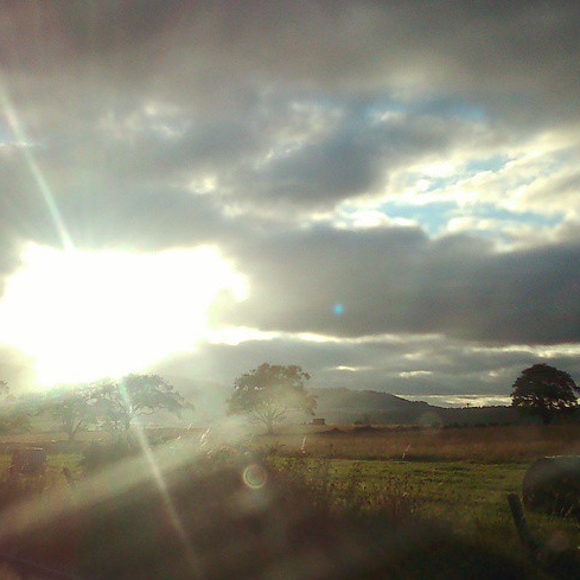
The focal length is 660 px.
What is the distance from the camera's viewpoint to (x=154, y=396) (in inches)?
2229

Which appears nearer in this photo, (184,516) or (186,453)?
(184,516)

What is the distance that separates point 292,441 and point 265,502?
132 ft

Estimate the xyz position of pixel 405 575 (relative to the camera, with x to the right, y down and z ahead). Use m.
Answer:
(1.77, 4.42, 10.40)

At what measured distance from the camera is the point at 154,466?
19.0m

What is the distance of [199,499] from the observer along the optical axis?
15490 millimetres

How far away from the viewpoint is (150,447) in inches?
887

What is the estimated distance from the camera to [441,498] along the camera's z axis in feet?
65.9

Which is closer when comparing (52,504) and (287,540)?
(287,540)

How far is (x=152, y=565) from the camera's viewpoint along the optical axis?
511 inches

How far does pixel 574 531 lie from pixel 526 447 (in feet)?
76.0

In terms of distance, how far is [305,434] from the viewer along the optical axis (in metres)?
64.6

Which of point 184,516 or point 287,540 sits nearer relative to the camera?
point 287,540

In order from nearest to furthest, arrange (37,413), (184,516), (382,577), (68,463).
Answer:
1. (382,577)
2. (184,516)
3. (68,463)
4. (37,413)

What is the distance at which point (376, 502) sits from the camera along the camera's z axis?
13502mm

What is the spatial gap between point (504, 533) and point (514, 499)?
30.2 inches

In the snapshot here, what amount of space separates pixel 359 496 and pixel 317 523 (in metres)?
1.99

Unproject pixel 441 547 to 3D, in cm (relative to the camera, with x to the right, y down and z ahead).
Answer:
(249, 424, 1107)

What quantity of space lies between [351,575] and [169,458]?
9671 millimetres

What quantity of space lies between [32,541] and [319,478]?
23.5 feet

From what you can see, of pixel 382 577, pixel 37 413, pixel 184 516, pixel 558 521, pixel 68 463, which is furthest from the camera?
pixel 37 413

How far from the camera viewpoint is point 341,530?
12.2m

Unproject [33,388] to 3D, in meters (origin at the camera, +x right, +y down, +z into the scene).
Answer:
(-27.83, 10.74, 71.30)
